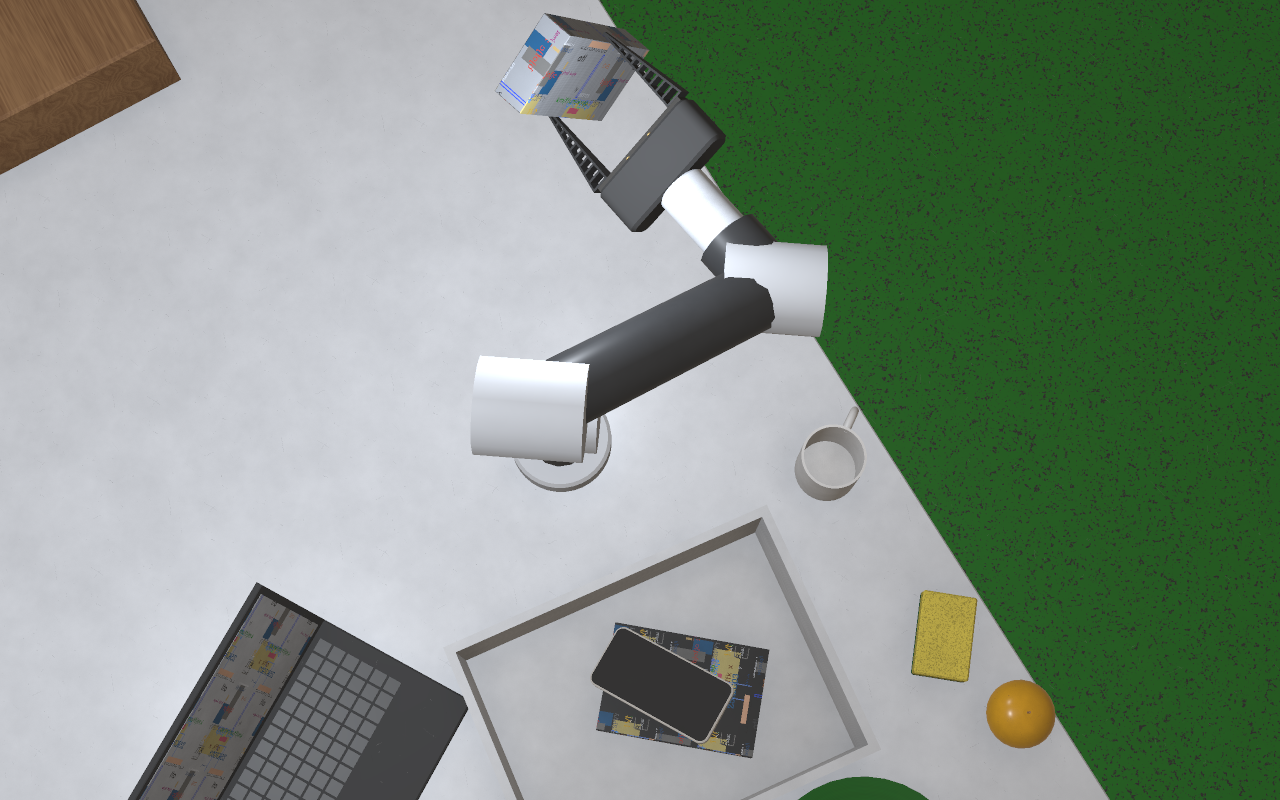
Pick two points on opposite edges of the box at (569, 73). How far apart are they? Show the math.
Physical size ≈ 11.7 cm
Edges: (542, 115), (601, 24)
Size in the image = √((601 − 542)² + (115 − 24)²) = 108 px
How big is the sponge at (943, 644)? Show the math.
Physical size ≈ 10.0 cm
Edges: (939, 678), (949, 594)
Size in the image = √((949 − 939)² + (678 − 594)²) = 85 px
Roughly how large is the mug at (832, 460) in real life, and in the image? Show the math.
Physical size ≈ 9.4 cm
Edges: (797, 482), (862, 443)
Size in the image = √((862 − 797)² + (482 − 443)²) = 76 px
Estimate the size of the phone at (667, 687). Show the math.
Physical size ≈ 15.8 cm
Edges: (603, 652), (720, 717)
Size in the image = √((720 − 603)² + (717 − 652)²) = 134 px
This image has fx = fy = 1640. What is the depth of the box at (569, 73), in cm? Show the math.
Distance = focal length × physical size / size in the image = 1640 × 11.7 / 108 = 177.7 cm
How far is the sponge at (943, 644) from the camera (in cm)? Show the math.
Distance = focal length × physical size / size in the image = 1640 × 10.0 / 85 = 192.9 cm
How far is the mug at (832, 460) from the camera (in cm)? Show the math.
Distance = focal length × physical size / size in the image = 1640 × 9.4 / 76 = 202.8 cm
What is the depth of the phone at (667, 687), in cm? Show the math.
Distance = focal length × physical size / size in the image = 1640 × 15.8 / 134 = 193.4 cm
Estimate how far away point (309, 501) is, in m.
1.997
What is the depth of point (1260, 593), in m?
2.850
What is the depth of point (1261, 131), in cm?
305.0
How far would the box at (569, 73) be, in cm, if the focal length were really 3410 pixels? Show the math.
Distance = focal length × physical size / size in the image = 3410 × 11.7 / 108 = 369.4 cm
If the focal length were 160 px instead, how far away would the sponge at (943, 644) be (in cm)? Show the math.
Distance = focal length × physical size / size in the image = 160 × 10.0 / 85 = 18.8 cm
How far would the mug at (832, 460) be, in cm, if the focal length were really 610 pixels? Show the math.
Distance = focal length × physical size / size in the image = 610 × 9.4 / 76 = 75.4 cm
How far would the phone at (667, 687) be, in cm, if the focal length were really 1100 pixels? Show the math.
Distance = focal length × physical size / size in the image = 1100 × 15.8 / 134 = 129.7 cm
